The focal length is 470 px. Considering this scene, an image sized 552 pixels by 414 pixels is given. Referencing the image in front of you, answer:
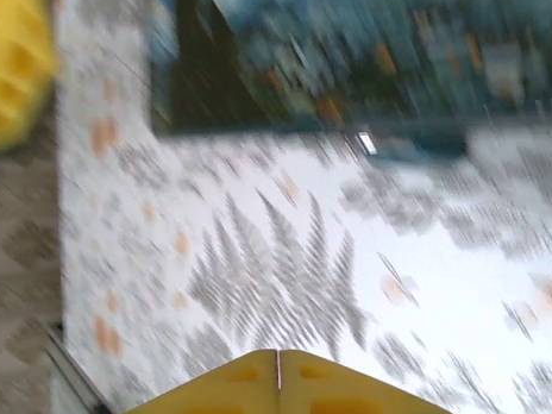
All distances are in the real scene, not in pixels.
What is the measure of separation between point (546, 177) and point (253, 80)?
0.094 m

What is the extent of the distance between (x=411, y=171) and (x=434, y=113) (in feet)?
0.312

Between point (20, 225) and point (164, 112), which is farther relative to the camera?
point (20, 225)

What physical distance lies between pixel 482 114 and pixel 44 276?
0.695 meters

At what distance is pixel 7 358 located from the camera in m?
0.643

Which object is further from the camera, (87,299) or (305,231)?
(87,299)

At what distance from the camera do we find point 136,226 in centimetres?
39.5

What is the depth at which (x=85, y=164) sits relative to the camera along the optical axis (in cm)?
49.4

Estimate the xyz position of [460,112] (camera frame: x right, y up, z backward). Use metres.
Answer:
(0.033, 0.017, -0.083)

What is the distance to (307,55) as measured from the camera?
11.2 cm

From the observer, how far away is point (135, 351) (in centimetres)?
41.4

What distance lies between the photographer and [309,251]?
227 mm

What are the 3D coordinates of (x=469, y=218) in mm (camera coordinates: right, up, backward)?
(67, -4, -162)

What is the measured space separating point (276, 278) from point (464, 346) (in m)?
0.106

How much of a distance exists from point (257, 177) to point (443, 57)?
176 mm

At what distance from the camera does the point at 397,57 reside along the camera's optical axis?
0.092 meters

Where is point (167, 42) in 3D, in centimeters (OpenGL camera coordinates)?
(-4.0, 6.1, -17.0)

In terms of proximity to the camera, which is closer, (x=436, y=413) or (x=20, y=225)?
(x=436, y=413)

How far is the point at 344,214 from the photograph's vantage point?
8.19 inches

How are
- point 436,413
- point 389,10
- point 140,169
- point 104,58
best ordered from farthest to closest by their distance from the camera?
point 104,58, point 140,169, point 389,10, point 436,413

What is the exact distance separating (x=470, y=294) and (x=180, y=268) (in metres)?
0.220

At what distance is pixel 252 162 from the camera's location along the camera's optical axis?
25.9 cm

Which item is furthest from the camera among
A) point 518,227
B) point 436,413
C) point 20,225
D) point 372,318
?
point 20,225
